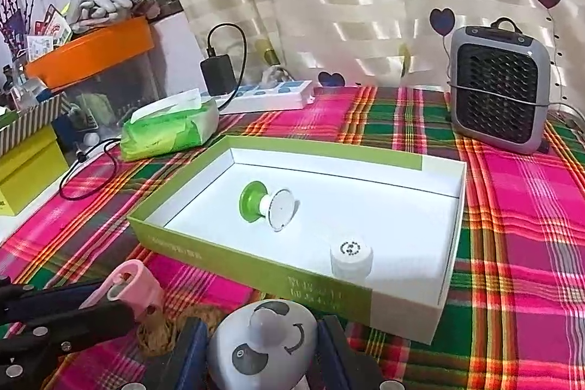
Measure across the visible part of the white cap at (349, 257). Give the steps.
Actual span ~ 2.6 cm
Edge pixels: (330, 256), (372, 260)
Apparent span = sqrt((372 - 330)**2 + (260 - 256)**2) = 42 px
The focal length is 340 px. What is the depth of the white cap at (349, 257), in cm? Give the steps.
Distance from the camera = focal length * actual span / apparent span = 340 * 2.6 / 42 = 21.0 cm
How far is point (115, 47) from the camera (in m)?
0.494
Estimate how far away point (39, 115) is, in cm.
43.7
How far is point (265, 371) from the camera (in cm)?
10.1
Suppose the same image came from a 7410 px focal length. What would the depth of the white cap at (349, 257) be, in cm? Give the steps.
Distance from the camera = focal length * actual span / apparent span = 7410 * 2.6 / 42 = 458.7 cm
